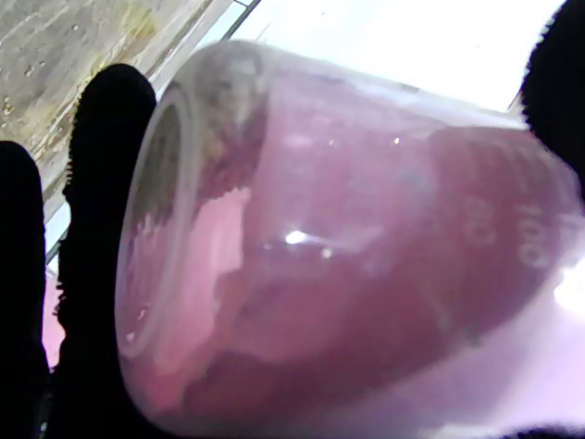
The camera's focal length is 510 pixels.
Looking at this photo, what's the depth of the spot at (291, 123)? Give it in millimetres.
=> 74 millimetres
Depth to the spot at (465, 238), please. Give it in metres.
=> 0.081 metres
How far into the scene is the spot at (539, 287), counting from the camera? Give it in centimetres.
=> 8.3 centimetres
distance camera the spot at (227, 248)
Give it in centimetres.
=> 7.3 centimetres
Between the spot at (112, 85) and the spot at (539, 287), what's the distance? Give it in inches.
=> 3.5 inches
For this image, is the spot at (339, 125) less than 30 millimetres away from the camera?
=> no
